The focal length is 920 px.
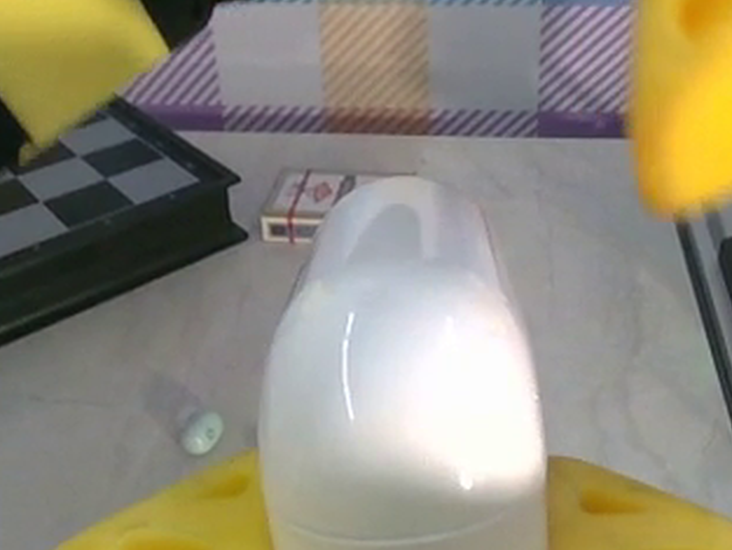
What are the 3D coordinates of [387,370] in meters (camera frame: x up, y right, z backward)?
(-0.006, 0.001, -0.062)

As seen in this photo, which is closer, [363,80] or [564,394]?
[564,394]

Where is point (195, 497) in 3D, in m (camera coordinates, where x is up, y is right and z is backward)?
(-0.018, -0.014, -0.078)

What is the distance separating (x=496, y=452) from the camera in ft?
0.20

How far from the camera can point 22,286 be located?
0.49m

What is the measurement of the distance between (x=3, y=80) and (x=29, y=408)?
1.154 feet

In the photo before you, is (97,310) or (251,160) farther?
(251,160)

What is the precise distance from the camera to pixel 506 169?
0.62 meters

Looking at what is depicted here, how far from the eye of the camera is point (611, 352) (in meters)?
0.46

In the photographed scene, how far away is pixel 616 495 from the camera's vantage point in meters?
0.08

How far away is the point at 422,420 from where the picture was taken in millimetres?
60

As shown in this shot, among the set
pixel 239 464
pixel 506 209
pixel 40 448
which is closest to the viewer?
pixel 239 464

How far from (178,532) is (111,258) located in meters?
0.46

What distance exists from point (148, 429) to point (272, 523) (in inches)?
15.31

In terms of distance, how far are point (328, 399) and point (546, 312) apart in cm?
44.3

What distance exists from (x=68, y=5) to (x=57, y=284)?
0.38 m

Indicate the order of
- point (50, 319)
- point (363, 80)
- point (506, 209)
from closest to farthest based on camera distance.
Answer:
point (50, 319) < point (506, 209) < point (363, 80)

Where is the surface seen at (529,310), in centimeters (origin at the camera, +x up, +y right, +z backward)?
(-1.8, 8.8, -49.5)

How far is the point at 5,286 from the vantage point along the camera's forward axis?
0.48 m

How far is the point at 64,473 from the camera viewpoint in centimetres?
41.9

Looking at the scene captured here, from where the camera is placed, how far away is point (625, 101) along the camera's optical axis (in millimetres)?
716

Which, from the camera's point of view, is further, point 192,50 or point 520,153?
point 192,50

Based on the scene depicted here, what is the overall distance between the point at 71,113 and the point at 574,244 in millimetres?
434
